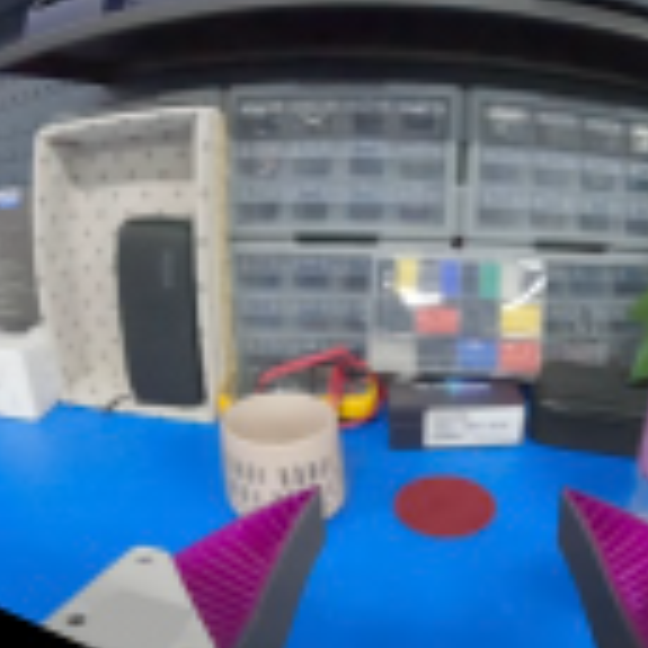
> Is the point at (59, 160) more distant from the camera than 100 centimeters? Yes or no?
No.
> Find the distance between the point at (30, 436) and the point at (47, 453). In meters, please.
About 0.055 meters, straight-line.
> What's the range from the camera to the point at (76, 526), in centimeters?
About 37.1 centimeters from the camera.
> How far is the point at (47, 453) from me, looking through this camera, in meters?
Somewhere near 0.480 meters.
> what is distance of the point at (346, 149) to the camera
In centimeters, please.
54.0 centimeters, roughly.
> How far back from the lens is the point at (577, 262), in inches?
It's about 21.2 inches away.
